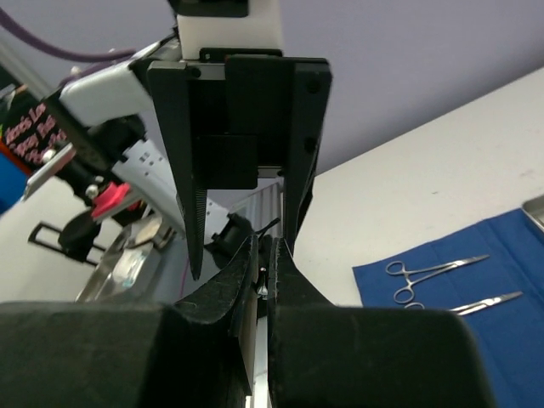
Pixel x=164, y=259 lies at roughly 35.6 inches from the camera.
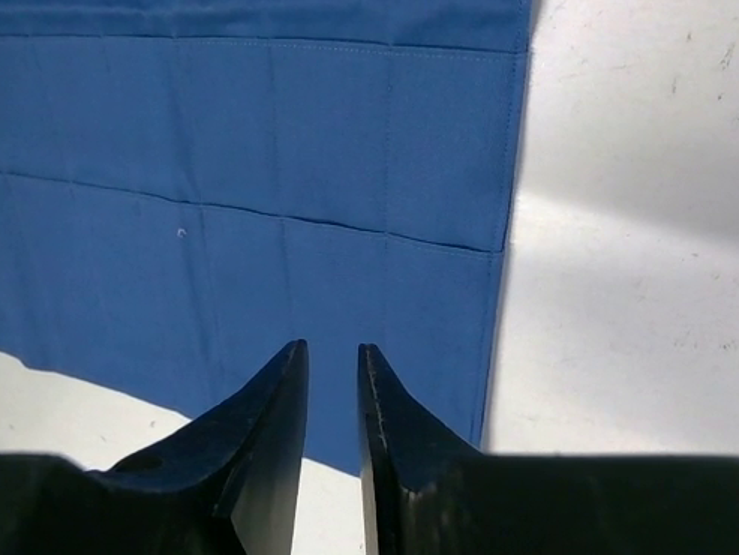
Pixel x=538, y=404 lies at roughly 9.0 inches from the camera.
